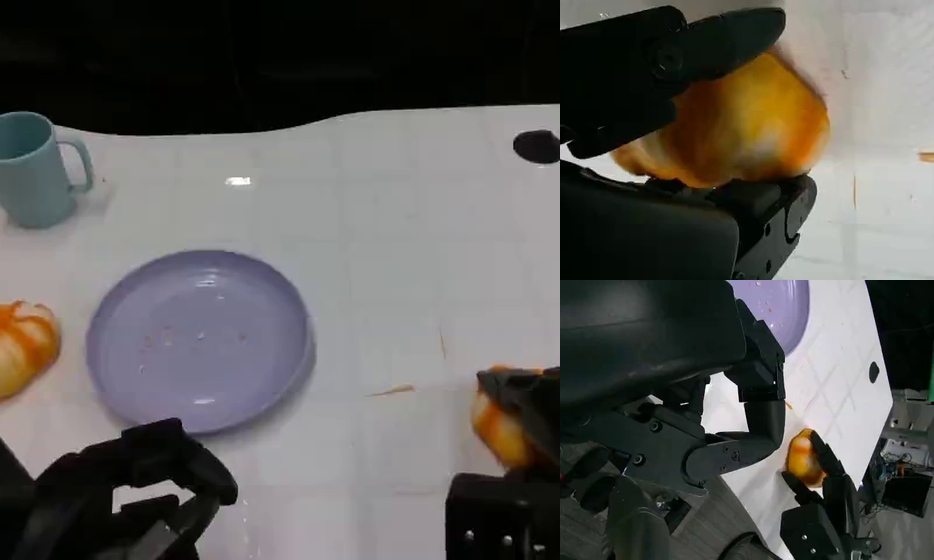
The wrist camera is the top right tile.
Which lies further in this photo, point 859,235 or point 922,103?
point 859,235

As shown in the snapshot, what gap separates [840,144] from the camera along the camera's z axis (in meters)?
0.190

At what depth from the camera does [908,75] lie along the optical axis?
14.4cm

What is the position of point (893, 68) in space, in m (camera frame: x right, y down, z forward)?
(0.059, -0.029, 0.143)

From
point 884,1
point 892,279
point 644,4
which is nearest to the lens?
point 884,1

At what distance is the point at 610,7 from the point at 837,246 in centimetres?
24.6

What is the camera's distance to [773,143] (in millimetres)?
128

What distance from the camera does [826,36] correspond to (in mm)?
140

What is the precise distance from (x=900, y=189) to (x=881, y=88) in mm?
82

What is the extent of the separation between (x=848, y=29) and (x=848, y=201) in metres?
0.132

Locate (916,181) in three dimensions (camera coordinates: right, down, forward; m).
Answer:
(0.095, 0.023, 0.198)

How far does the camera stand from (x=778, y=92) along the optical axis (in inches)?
5.17

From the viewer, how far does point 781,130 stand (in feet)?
0.431

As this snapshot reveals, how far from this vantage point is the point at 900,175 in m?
0.197

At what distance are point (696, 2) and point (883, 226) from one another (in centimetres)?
19.8

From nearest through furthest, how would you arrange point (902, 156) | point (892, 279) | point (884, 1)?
1. point (884, 1)
2. point (902, 156)
3. point (892, 279)

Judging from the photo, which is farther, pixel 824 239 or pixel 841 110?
pixel 824 239

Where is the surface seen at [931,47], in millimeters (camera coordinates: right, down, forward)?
(69, -35, 132)

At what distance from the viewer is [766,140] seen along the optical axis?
126 mm

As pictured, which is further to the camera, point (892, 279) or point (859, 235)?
point (892, 279)

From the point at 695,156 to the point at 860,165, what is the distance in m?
0.117

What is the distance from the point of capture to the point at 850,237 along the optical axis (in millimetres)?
277

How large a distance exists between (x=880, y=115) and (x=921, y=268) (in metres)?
0.192
